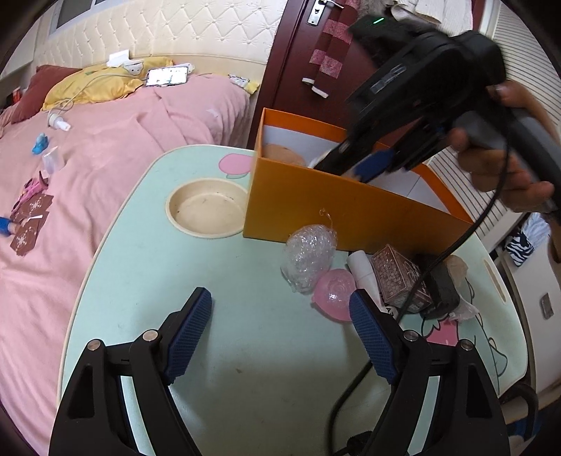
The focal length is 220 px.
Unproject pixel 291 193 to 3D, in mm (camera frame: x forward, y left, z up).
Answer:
(134, -8, 26)

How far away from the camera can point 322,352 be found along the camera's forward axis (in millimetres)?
114

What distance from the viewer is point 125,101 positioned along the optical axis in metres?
0.43

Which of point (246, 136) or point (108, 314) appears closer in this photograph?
point (108, 314)

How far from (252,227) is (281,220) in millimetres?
22

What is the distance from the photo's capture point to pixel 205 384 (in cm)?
8.6

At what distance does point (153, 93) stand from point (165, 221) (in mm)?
618

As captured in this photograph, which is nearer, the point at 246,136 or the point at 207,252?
the point at 207,252

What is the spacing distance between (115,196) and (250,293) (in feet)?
0.77

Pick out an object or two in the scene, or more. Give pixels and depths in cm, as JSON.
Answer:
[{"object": "mint-green table", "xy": [147, 280], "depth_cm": 11.7}, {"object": "embossed brown box", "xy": [400, 276], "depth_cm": 12.6}, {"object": "smooth orange cardboard box", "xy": [336, 210], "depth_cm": 14.6}]

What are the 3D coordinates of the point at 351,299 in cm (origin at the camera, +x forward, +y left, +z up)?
(11.1, -4.0, -3.5)

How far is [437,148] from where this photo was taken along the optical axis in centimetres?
14.2

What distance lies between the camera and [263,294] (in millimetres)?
134

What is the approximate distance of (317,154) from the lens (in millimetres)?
241

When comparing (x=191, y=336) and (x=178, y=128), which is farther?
(x=178, y=128)

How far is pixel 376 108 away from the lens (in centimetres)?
8.8

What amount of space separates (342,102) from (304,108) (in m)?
0.16

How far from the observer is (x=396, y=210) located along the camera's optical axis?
0.477 ft
